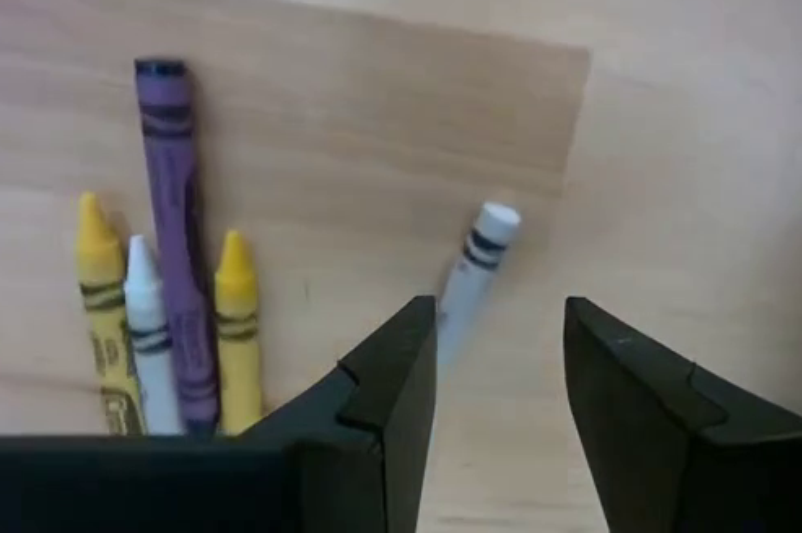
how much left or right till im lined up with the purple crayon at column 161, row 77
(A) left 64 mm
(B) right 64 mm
A
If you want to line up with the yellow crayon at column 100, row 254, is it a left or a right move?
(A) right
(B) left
B
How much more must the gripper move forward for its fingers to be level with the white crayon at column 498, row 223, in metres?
0.010 m
